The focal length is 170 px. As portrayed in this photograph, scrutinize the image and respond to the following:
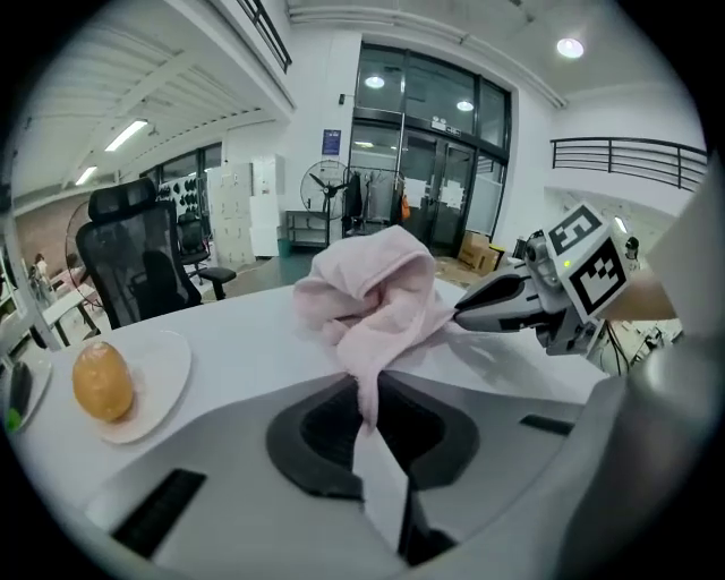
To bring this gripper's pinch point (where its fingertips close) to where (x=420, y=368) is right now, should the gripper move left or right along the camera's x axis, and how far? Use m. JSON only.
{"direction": "right", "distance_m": 0.056}

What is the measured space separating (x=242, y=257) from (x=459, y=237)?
14.362 feet

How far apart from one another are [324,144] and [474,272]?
3.514 m

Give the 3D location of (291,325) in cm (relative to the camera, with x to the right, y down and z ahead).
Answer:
(-9.6, 5.0, 21.7)

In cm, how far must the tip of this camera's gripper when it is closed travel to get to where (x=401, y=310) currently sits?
5.3

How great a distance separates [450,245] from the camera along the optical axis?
3489 mm

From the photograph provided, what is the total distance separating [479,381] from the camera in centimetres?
15.6

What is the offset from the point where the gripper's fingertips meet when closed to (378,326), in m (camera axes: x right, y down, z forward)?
(0.005, -0.022, 0.030)

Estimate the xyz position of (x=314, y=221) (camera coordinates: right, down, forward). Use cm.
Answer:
(-85.9, -118.8, 282.6)

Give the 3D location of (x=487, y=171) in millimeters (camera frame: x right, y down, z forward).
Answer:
(2705, -2556, 2785)

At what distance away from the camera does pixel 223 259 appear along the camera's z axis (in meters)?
2.678

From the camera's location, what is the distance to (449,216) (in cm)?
322.3

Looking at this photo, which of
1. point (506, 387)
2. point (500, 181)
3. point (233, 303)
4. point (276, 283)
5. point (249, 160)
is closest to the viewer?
point (506, 387)

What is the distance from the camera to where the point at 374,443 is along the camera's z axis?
0.114 m

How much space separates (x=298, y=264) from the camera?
8.079ft

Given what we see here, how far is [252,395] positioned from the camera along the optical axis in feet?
0.411

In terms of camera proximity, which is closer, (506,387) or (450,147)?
(506,387)

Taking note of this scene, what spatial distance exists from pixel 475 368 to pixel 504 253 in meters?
4.103

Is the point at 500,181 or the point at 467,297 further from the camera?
the point at 500,181

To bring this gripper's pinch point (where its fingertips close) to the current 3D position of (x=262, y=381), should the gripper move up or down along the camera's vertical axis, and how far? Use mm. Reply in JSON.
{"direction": "down", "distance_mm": 37}

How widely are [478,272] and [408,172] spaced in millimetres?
2333

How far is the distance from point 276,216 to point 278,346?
2.849 metres

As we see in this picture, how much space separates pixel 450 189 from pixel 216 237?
4607 mm

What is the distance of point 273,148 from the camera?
2255 mm

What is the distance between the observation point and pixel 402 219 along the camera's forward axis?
282.9 centimetres

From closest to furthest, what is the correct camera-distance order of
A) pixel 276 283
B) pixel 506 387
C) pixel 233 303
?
pixel 506 387 → pixel 233 303 → pixel 276 283

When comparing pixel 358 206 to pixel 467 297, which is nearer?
pixel 467 297
